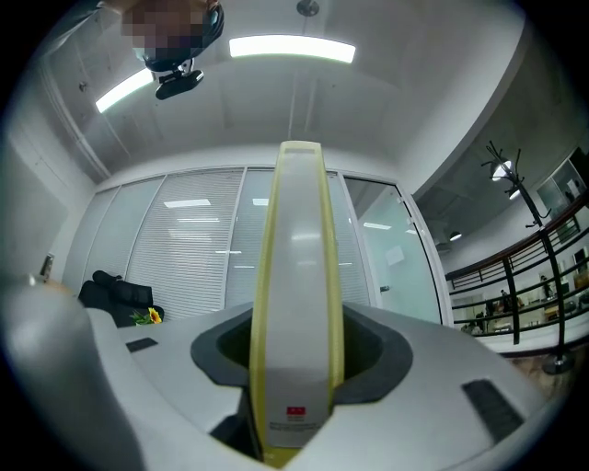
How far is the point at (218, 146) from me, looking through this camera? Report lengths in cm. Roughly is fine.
roughly 167 cm
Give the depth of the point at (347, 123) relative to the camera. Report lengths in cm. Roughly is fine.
roughly 189 cm
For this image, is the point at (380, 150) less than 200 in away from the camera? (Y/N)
Y
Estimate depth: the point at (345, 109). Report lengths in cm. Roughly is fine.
roughly 170 cm
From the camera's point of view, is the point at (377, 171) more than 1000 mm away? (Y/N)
Y
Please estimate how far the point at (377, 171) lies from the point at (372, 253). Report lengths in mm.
roughly 1220 mm
